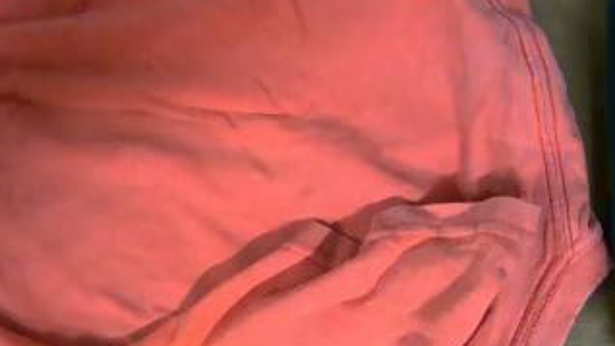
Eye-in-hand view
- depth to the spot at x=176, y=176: 343 millimeters
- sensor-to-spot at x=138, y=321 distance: 335 millimeters
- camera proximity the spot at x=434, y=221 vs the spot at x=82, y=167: The spot at x=434, y=221
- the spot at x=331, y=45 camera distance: 335 millimeters
